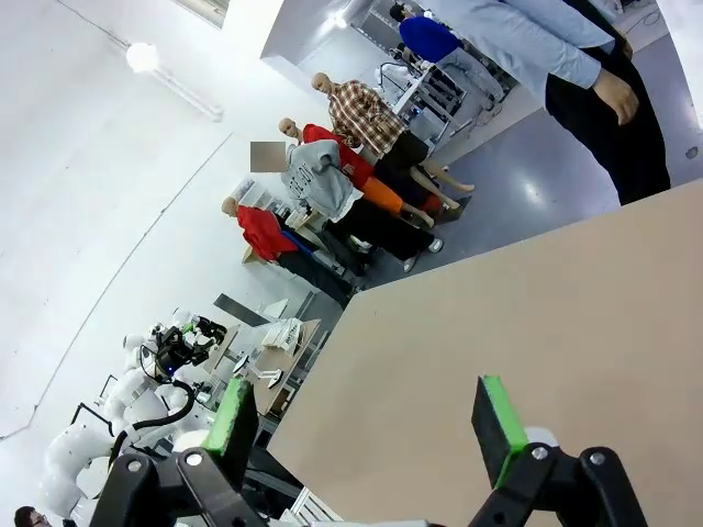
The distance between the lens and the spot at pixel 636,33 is two hundred sixteen centimetres.
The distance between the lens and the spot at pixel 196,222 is four hundred three centimetres.
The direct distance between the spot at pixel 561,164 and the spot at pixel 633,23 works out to one hundred sixty-eight centimetres.
